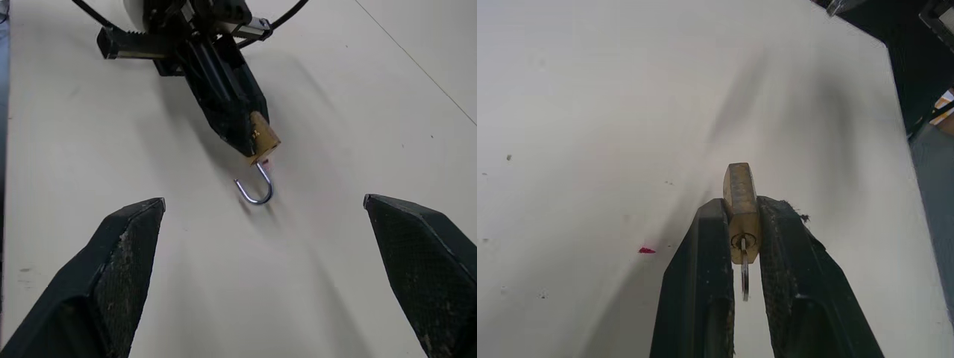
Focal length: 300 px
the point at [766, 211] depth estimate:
85 millimeters
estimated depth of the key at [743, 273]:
94 millimeters
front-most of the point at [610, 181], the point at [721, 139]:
the point at [610, 181]
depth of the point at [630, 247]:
126 millimeters
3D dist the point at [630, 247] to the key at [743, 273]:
56 millimeters
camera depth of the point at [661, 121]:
173 millimeters
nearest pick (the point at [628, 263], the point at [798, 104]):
the point at [628, 263]
